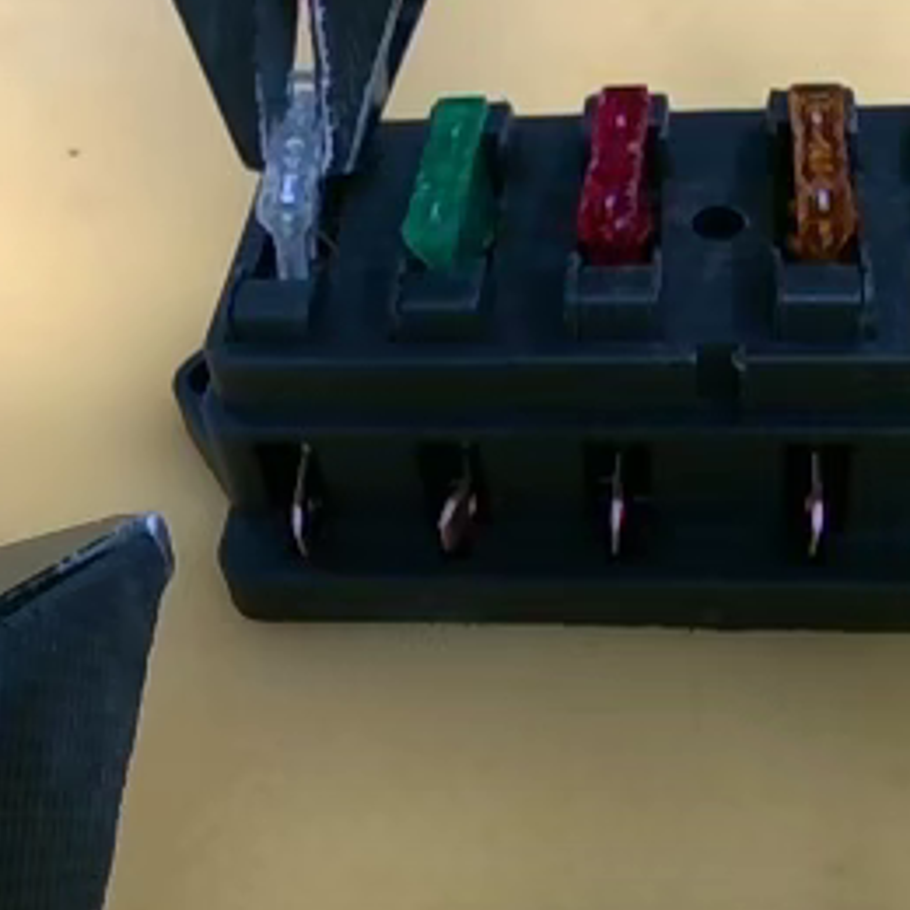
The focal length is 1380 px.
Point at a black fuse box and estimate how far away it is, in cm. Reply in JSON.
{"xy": [729, 435], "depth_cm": 11.8}
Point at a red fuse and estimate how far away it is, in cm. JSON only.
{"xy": [621, 194], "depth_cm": 12.0}
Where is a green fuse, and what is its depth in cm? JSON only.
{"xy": [449, 211], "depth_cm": 11.9}
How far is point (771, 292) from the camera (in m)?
0.12
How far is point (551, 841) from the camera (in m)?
0.12
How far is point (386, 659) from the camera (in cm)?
13.0
